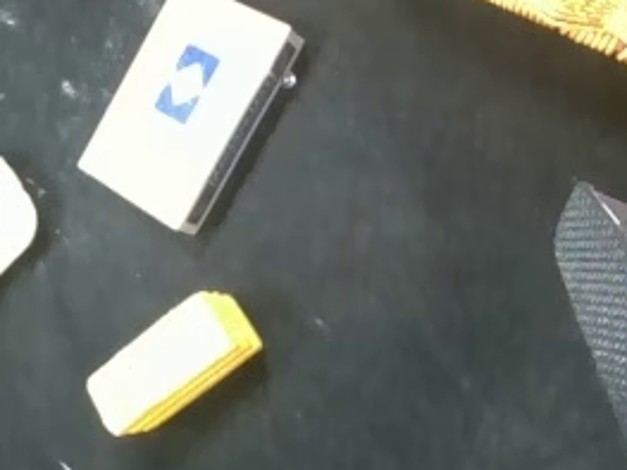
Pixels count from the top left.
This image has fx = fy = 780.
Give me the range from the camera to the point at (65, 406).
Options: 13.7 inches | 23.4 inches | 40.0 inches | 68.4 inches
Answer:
13.7 inches
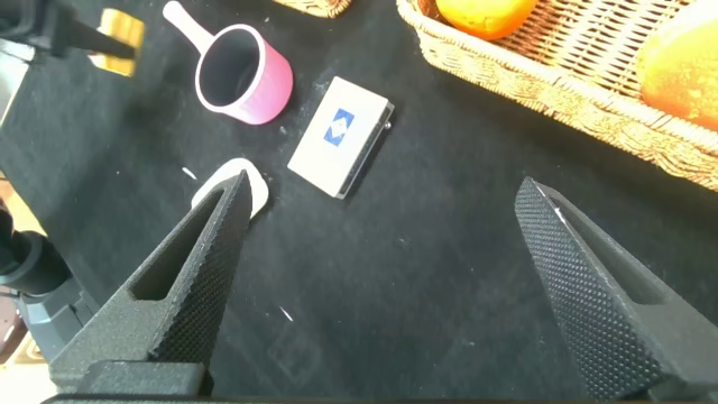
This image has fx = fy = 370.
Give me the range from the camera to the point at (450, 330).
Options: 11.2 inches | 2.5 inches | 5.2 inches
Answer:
11.2 inches
